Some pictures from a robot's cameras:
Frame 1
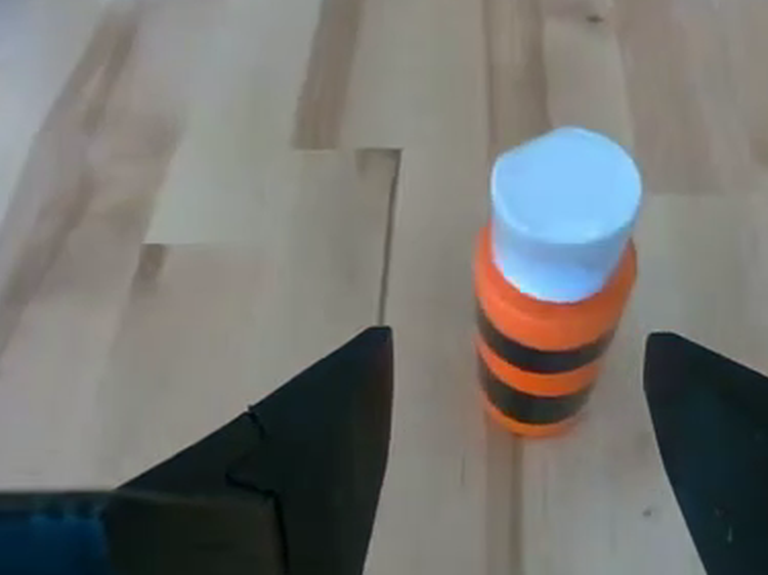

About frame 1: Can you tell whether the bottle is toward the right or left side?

right

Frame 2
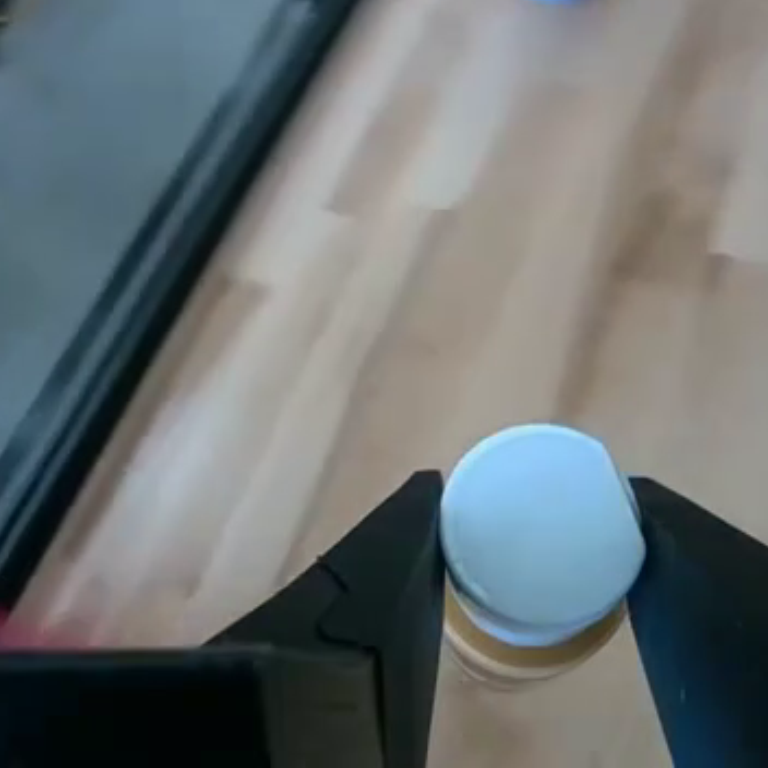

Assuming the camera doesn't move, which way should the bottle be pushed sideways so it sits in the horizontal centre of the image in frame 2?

left

